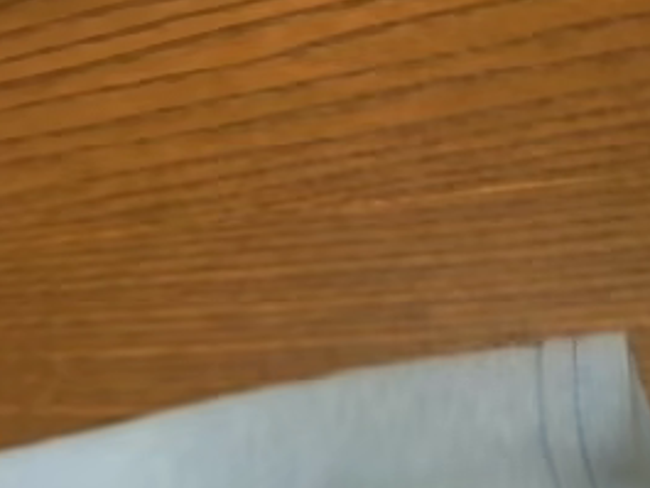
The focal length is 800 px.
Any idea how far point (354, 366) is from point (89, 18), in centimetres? Roughly 13.1 centimeters
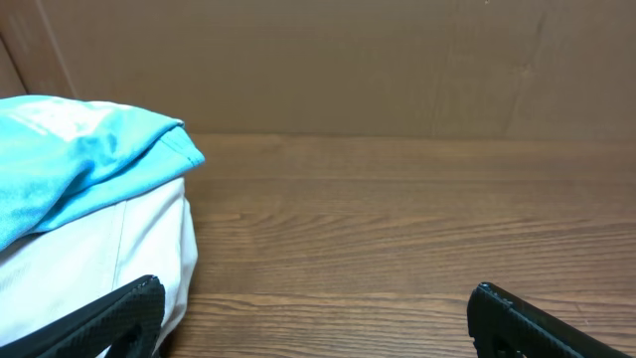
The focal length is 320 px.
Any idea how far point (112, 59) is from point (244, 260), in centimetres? Roughly 45.2 centimeters
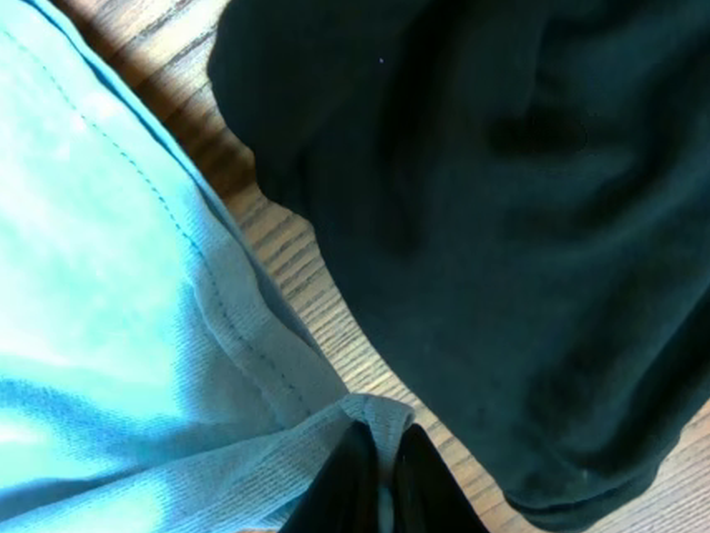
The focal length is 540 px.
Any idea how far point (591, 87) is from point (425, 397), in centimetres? Roughly 10.5 centimeters
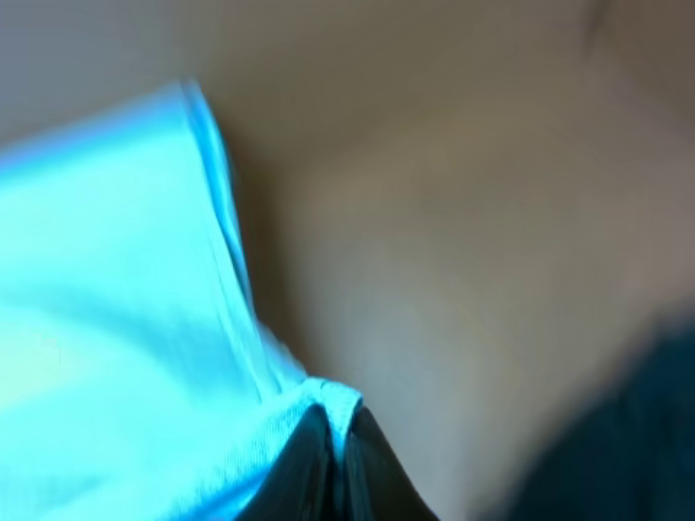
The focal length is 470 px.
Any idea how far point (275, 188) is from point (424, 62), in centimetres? Roughly 21.8 centimeters
